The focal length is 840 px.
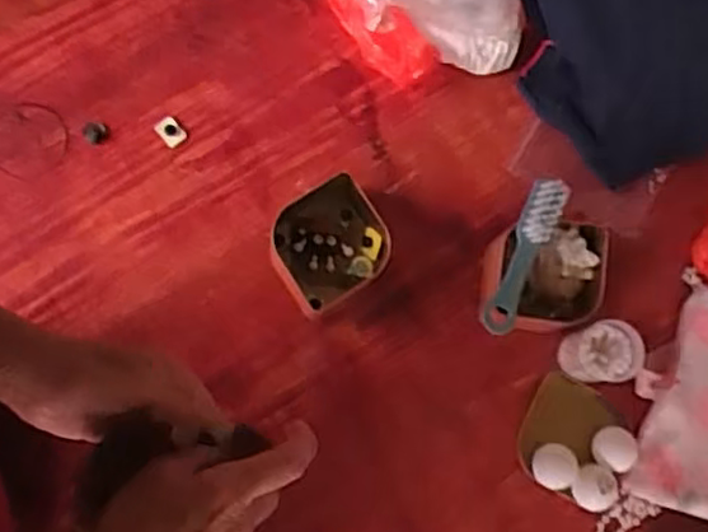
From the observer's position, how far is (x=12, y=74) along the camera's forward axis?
79.2 centimetres

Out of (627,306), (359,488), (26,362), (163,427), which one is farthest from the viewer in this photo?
(627,306)

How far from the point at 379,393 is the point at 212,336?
0.163m

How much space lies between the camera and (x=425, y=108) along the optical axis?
83.9 cm

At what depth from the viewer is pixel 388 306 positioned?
0.797 meters

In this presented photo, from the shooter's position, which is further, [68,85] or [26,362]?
[68,85]

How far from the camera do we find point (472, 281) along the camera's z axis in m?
0.809

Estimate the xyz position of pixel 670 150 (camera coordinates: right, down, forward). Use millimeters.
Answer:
(307, -112, 822)

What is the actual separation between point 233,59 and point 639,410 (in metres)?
0.516

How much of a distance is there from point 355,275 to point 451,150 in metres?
0.161

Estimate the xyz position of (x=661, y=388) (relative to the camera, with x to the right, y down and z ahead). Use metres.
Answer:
(0.287, 0.114, 0.795)

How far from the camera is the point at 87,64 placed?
2.639 ft

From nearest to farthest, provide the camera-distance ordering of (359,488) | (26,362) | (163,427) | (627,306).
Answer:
(26,362) → (163,427) → (359,488) → (627,306)

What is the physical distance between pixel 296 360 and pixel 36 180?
299 millimetres

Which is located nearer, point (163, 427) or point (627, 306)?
point (163, 427)

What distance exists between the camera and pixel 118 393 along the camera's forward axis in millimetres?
459

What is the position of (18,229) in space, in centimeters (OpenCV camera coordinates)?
(-31.2, -3.4, 76.9)

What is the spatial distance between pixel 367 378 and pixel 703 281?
13.43 inches

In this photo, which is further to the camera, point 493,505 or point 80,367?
point 493,505

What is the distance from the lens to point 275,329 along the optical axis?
0.780 metres

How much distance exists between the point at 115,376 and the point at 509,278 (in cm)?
40.2

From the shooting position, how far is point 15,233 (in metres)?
0.769

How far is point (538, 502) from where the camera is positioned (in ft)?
2.533
